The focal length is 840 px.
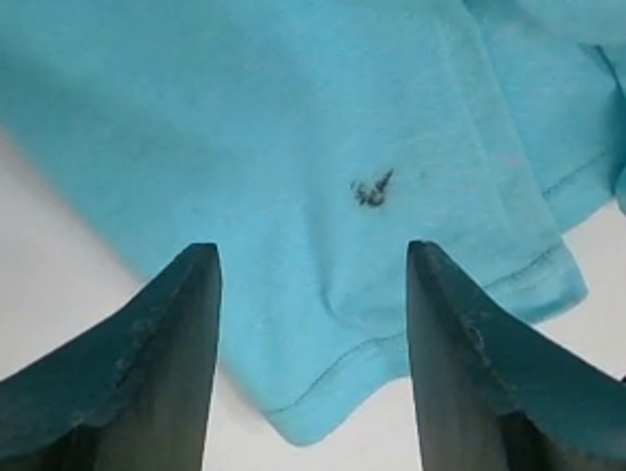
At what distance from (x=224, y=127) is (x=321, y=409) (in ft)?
0.325

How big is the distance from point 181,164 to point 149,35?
0.110 ft

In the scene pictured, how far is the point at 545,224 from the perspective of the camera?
0.784 ft

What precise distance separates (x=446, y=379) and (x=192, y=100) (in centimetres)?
9.8

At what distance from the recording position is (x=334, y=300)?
23.3 centimetres

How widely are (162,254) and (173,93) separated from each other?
0.043 metres

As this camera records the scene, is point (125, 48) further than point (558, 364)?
Yes

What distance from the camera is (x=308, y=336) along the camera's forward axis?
0.775 ft

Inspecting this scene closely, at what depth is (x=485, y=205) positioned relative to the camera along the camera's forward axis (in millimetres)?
230

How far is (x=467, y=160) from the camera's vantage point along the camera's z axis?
8.61 inches

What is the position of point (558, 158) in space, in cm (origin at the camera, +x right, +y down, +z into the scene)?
(6.6, -2.2, 22.9)

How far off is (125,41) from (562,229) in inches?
5.50

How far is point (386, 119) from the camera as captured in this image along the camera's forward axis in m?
0.203

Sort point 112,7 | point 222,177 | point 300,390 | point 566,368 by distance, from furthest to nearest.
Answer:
point 300,390, point 222,177, point 112,7, point 566,368

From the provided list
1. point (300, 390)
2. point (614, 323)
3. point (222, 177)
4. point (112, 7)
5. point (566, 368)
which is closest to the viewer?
point (566, 368)

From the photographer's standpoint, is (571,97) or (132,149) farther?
(571,97)

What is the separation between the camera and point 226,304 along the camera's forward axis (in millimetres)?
218

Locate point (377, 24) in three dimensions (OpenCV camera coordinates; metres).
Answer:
(0.014, -0.048, 0.186)

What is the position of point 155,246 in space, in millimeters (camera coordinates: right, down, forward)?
(-39, 2, 204)

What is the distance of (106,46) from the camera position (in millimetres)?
171

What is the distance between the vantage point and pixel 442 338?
0.113 m

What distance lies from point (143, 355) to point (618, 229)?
19.8 cm
